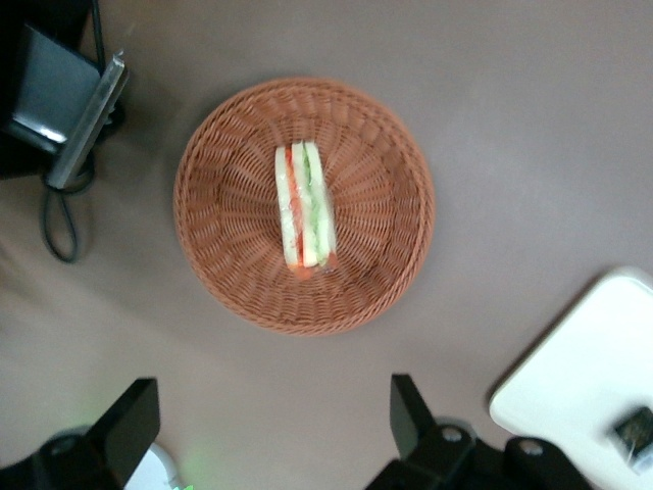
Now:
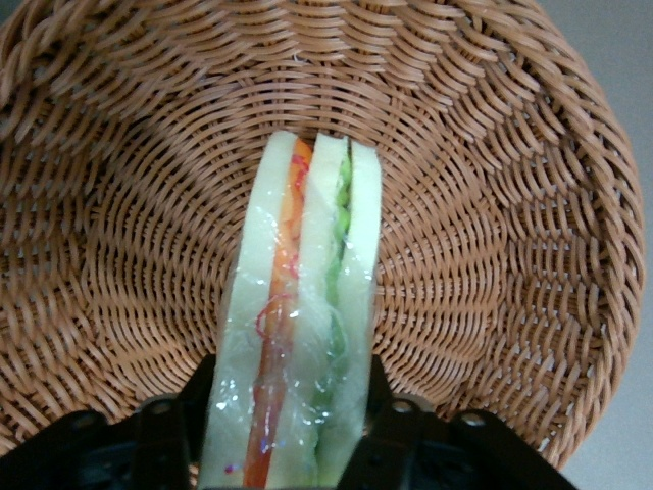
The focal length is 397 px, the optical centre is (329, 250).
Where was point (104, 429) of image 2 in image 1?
on the gripper
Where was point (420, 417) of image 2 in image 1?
on the gripper
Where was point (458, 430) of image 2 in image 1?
on the gripper
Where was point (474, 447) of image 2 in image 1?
on the gripper
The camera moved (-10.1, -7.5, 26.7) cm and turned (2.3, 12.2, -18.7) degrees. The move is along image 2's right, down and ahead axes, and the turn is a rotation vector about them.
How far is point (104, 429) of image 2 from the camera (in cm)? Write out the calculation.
Same point in image 1: it moves with the camera, so can't triangulate
Estimated depth ≈ 10.5 cm
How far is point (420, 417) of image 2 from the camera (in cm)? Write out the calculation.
Same point in image 1: it moves with the camera, so can't triangulate
Estimated depth ≈ 11.3 cm
